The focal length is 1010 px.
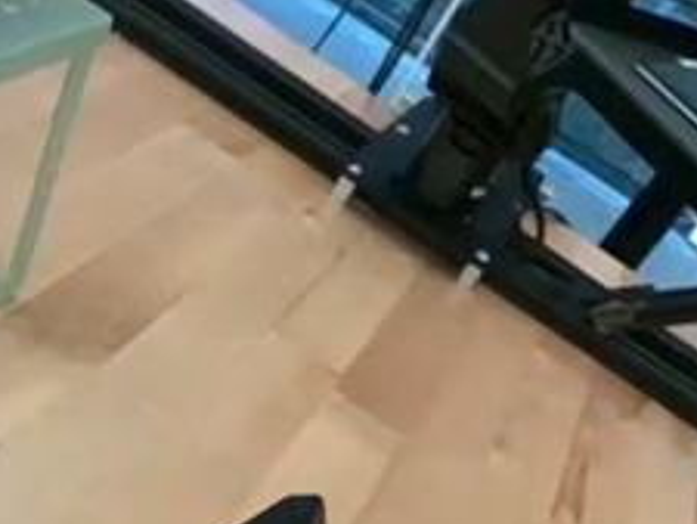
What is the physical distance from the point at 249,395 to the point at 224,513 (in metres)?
0.073

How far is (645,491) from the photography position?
0.557 metres

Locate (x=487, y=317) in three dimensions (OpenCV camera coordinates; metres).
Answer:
(0.088, 0.035, 0.622)

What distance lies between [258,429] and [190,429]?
3.3 cm

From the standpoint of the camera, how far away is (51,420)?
0.402 meters

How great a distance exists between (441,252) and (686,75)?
44.1 cm

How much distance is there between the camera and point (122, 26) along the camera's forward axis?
671 millimetres

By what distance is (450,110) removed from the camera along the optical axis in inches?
25.36

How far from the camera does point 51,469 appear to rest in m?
0.384

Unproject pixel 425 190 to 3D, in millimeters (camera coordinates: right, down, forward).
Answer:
(51, -44, 644)

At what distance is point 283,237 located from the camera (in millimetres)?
582

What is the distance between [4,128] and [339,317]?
0.196 meters

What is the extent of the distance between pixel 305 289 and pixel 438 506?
0.149 metres

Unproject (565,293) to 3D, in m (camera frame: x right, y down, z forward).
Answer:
(0.142, 0.020, 0.644)

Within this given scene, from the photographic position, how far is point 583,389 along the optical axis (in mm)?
609

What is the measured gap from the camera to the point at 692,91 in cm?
92.6

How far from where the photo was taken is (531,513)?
19.47 inches

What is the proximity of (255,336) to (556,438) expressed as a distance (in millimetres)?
182
